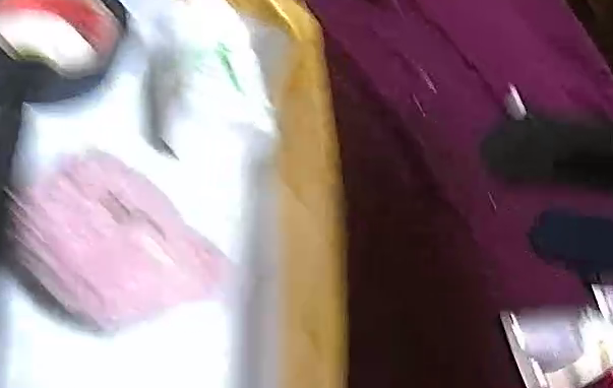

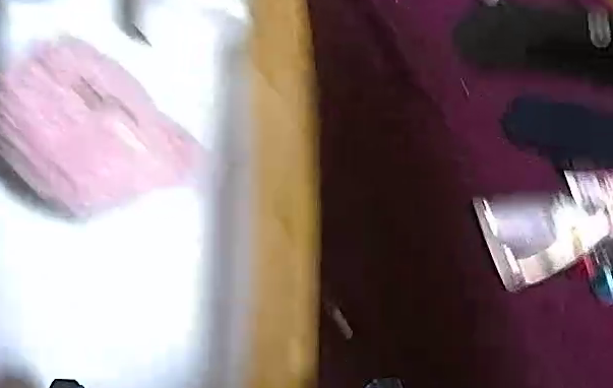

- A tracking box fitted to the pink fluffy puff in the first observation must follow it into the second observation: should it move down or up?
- Up.
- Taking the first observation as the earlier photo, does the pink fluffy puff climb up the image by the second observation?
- Yes.
